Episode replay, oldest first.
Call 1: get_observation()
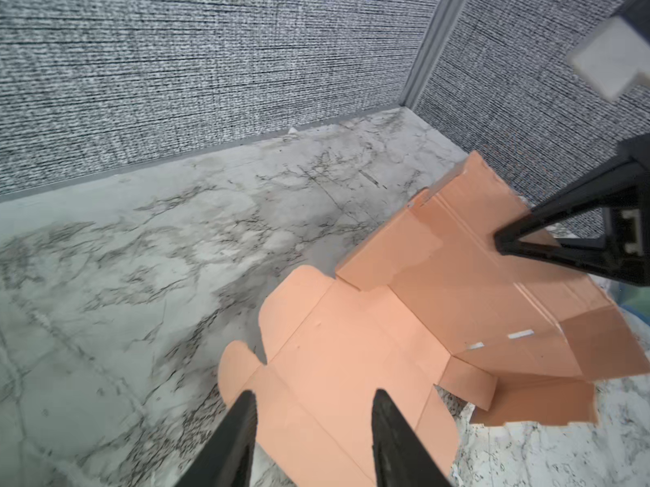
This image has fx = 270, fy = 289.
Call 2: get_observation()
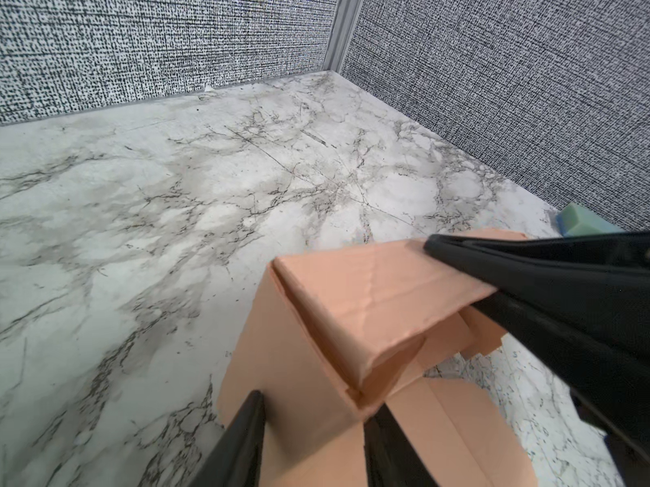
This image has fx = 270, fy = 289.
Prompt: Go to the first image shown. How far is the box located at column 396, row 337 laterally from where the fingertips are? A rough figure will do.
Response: Right by 4 in.

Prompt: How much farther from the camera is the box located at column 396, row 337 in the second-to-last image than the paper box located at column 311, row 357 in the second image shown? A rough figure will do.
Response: 9 in.

